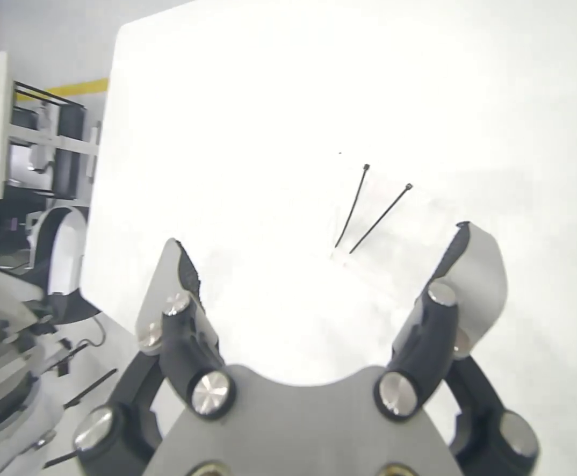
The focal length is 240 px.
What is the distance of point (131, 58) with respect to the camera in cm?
49.0

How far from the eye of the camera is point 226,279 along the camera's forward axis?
36.6 cm

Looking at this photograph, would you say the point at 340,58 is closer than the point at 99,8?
Yes

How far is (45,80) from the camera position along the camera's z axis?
244.9cm

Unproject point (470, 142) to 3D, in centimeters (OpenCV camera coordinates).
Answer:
(15.9, -8.3, 18.0)

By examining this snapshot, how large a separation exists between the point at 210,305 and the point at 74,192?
2.24 m

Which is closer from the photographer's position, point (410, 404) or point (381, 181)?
point (410, 404)

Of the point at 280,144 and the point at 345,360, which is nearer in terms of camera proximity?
the point at 345,360

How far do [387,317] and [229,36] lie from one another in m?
0.42

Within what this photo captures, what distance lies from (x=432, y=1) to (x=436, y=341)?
0.30m

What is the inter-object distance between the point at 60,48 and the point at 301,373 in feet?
10.81

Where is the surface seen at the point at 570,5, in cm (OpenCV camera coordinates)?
(21.2, -17.6, 13.7)

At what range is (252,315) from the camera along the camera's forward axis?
33.7 centimetres

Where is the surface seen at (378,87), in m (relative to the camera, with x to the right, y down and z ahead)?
(0.095, -0.157, 0.228)

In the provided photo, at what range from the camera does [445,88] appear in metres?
0.19

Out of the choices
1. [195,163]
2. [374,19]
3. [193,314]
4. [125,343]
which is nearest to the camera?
[193,314]

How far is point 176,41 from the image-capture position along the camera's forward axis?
0.41 metres

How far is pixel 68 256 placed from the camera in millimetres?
1529

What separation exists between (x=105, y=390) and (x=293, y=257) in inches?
85.76

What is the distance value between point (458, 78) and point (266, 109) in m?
0.22

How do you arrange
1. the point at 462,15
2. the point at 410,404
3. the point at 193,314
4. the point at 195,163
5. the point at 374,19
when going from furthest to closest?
1. the point at 195,163
2. the point at 374,19
3. the point at 462,15
4. the point at 193,314
5. the point at 410,404

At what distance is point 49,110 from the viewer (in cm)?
202.0

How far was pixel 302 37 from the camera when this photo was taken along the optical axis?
27.7 centimetres
